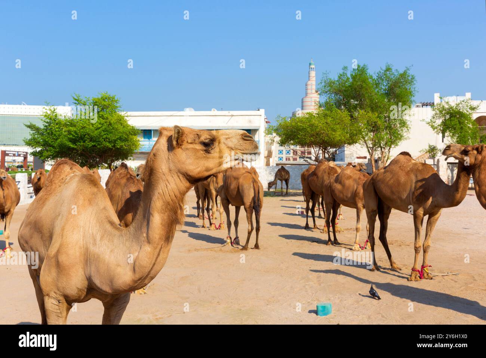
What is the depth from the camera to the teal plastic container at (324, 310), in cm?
637.1
